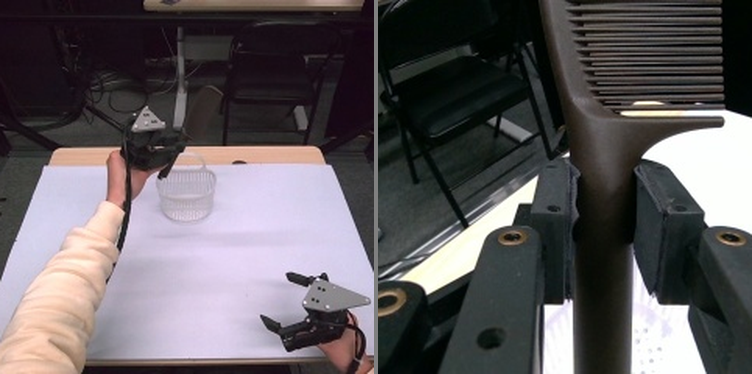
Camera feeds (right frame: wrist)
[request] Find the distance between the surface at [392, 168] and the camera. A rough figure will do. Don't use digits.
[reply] Sixty-one inches
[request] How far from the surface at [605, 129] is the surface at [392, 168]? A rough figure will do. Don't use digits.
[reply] Sixty-five inches
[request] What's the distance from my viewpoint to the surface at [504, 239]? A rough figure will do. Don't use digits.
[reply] Three inches
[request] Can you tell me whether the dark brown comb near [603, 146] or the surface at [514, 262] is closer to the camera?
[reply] The surface at [514, 262]
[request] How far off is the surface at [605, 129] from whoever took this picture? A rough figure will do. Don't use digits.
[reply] Four inches
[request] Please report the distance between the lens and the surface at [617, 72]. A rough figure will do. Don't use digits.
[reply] Four inches
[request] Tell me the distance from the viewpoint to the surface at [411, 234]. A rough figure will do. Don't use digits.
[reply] Forty-nine inches
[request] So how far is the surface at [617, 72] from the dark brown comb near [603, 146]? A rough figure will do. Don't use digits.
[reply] One inch
